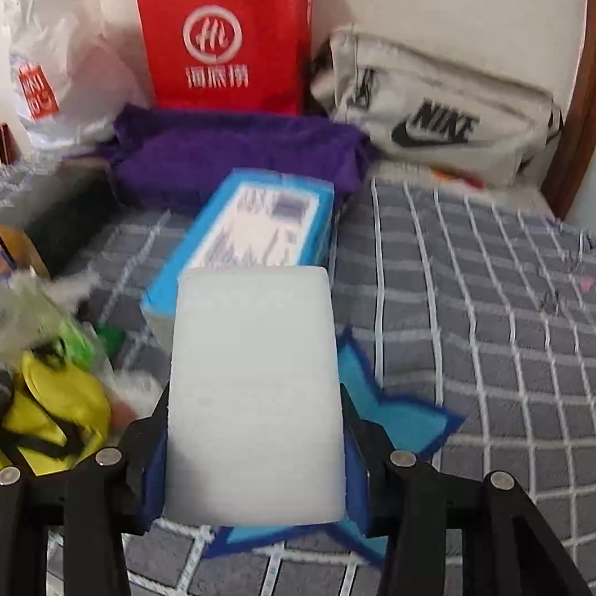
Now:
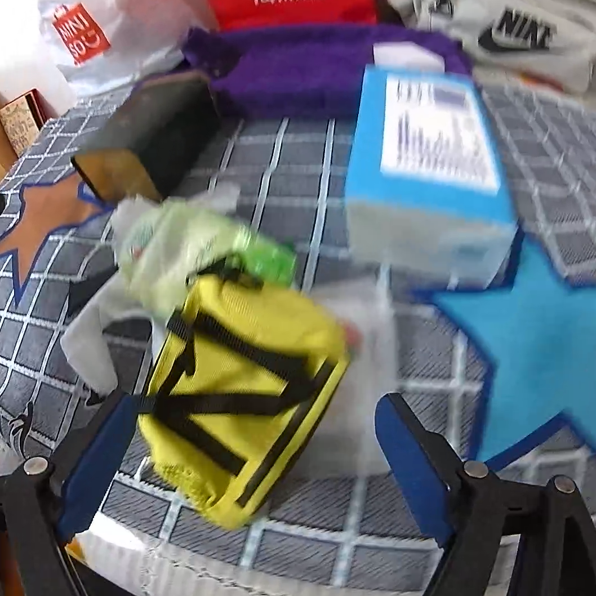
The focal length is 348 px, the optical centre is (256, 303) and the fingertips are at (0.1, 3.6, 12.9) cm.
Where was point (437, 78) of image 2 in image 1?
[290, 187]
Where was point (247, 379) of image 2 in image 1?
[50, 431]
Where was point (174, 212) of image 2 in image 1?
[27, 298]
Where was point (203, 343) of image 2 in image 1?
[27, 400]
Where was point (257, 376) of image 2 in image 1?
[55, 430]
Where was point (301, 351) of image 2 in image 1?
[71, 420]
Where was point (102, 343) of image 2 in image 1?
out of view
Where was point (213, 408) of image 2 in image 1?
[28, 445]
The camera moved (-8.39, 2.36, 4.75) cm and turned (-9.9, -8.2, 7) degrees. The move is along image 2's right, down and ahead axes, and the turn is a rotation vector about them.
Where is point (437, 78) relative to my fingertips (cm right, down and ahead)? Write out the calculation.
Same point in image 1: (290, 187)
Lens distortion: too large to triangulate
Depth ≈ 19.0 cm
Right of the camera ≈ 13.3 cm
Down from the camera ≈ -16.6 cm
Offset = (right, down, depth) − fingertips = (13.3, -16.6, 19.0) − (0.1, 3.6, 12.9) = (13.2, -20.2, 6.1) cm
If I closed now, would that point be between the fingertips? no
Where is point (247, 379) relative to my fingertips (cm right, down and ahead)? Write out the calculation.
Same point in image 1: (50, 431)
Lens distortion: too large to triangulate
Depth ≈ 14.0 cm
Right of the camera = (x − centre x) × depth / focal length = (247 − 256) × 14.0 / 348 = -0.4 cm
Down from the camera = (y − centre y) × depth / focal length = (379 − 303) × 14.0 / 348 = 3.1 cm
Offset = (right, down, depth) − fingertips = (-0.4, 3.1, 14.0) − (0.1, 3.6, 12.9) = (-0.5, -0.5, 1.1) cm
If I closed now, would that point be between the fingertips? maybe
